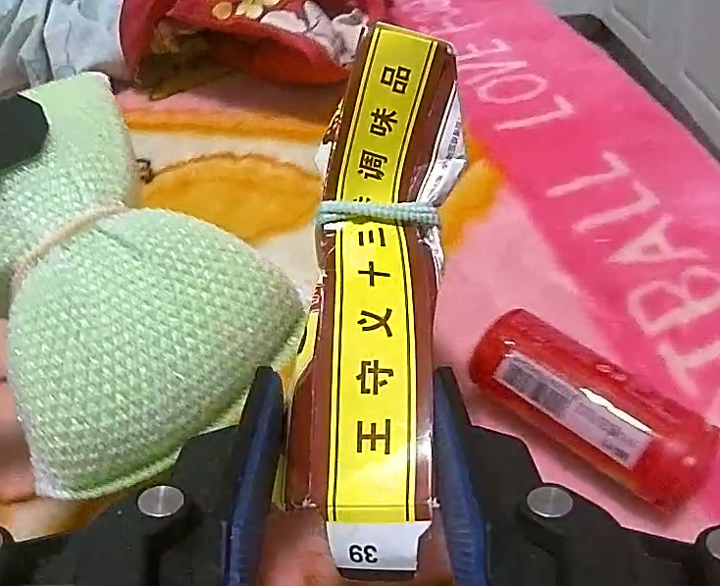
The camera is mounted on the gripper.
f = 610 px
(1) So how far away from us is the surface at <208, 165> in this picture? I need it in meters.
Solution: 0.360 meters
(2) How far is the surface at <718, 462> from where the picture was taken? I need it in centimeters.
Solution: 18.1 centimeters
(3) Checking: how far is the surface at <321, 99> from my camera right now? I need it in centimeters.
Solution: 39.2 centimeters
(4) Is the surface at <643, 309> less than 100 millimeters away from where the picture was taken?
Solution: No
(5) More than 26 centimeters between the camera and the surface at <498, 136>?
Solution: Yes
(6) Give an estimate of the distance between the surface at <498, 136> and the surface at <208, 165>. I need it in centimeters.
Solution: 17.7 centimeters
